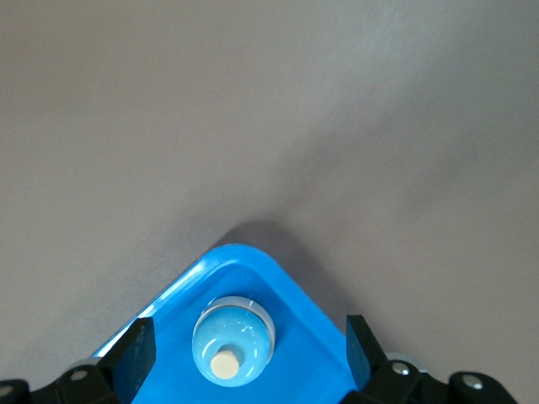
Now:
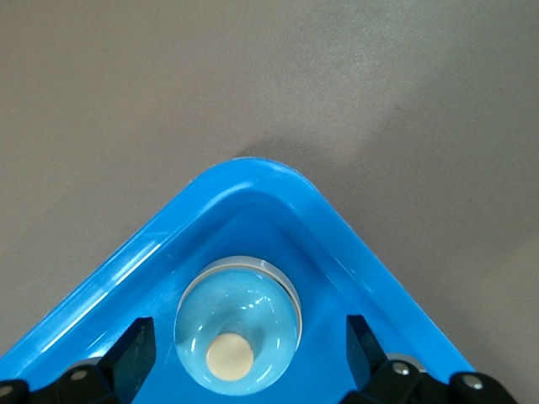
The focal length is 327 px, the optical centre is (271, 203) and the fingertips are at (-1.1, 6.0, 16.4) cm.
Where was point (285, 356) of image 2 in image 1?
[261, 362]
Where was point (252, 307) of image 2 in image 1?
[240, 332]
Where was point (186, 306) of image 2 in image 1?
[199, 331]
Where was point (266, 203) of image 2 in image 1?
[250, 268]
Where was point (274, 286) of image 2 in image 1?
[255, 319]
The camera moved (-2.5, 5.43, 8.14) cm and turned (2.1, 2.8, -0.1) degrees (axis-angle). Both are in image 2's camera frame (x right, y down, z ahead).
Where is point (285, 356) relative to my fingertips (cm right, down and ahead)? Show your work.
Match in image 1: (261, 362)
Lens distortion: small
Corrected for the turn = (261, 362) rotated by (-2.1, -2.8, 0.1) degrees = (244, 378)
Disparity in x = 244 - 285 = -41 px
Pixels from centre = 244 - 271 = -27 px
Depth = (focal length * move right - pixels from centre * move ahead) / disparity = (327 * (-2.5) - (-27) * 8.14) / (-41) = (-817.5 - (-219.78)) / (-41) = -597.72 / (-41) = 14.6 cm
Right of the camera = (x - centre x) * depth / focal length = (285 - 271) * 14.6 / 327 = 0.6 cm
Down from the camera = (y - centre y) * depth / focal length = (356 - 203) * 14.6 / 327 = 6.8 cm
Offset = (right, down, depth) - fingertips = (0.6, 6.8, 14.6) - (-1.1, 6.0, 16.4) = (1.7, 0.8, -1.8) cm
Would closing now pinch that exact spot? yes
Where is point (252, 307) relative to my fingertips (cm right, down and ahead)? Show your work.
Match in image 1: (240, 332)
Lens distortion: small
Corrected for the turn = (240, 332) rotated by (-2.1, -2.8, 0.1) degrees = (223, 347)
Disparity in y = 347 - 307 = 40 px
Pixels from centre = 347 - 203 = 144 px
Depth = (focal length * move down - pixels from centre * move ahead) / disparity = (327 * 5.43 - 144 * 8.14) / 40 = (1775.61 - 1172.16) / 40 = 603.45 / 40 = 15.1 cm
Right of the camera = (x - centre x) * depth / focal length = (252 - 271) * 15.1 / 327 = -0.9 cm
Down from the camera = (y - centre y) * depth / focal length = (307 - 203) * 15.1 / 327 = 4.8 cm
Offset = (right, down, depth) - fingertips = (-0.9, 4.8, 15.1) - (-1.1, 6.0, 16.4) = (0.2, -1.2, -1.3) cm
Would closing now pinch that exact spot? maybe
